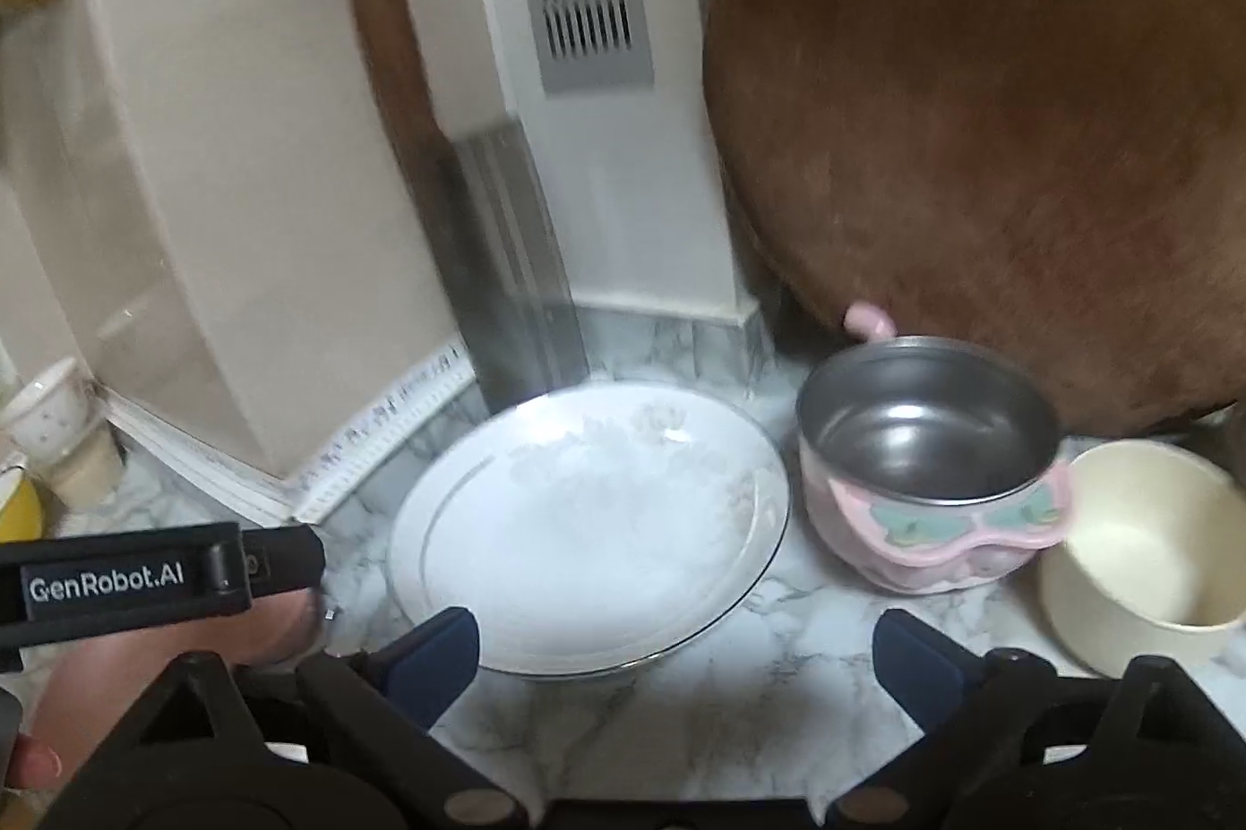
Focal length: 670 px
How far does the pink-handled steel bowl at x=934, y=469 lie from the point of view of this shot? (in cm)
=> 32.3 cm.
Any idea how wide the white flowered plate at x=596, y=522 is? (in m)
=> 0.209 m.
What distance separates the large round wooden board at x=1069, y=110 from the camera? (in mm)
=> 243 mm.
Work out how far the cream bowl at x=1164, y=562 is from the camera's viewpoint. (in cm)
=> 27.4 cm.
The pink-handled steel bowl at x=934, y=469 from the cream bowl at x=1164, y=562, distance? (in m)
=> 0.137 m.
